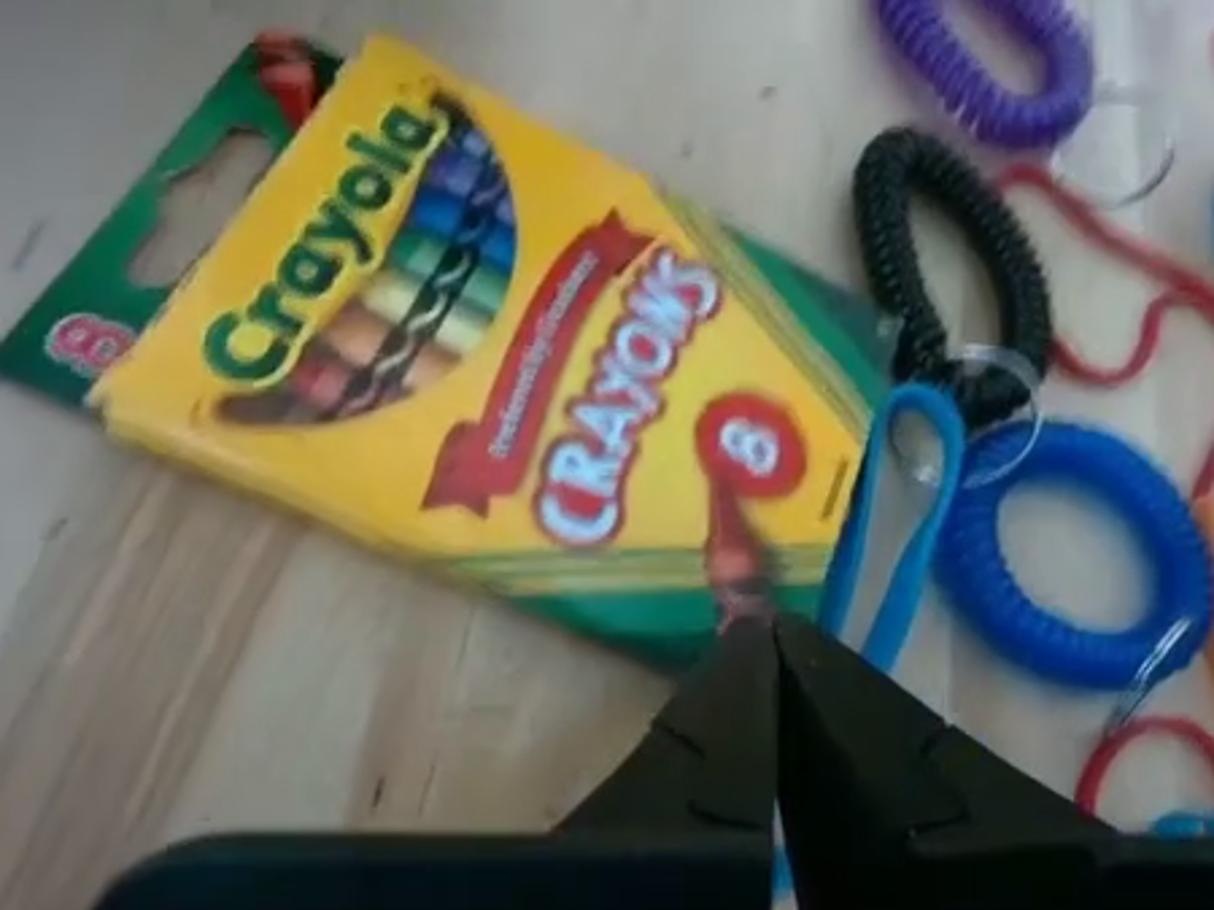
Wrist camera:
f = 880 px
**Question:** How wide does the yellow-green Crayola crayon box measure?
**Answer:** 95 millimeters

**Question:** depth of the yellow-green Crayola crayon box
**Answer:** 121 millimeters

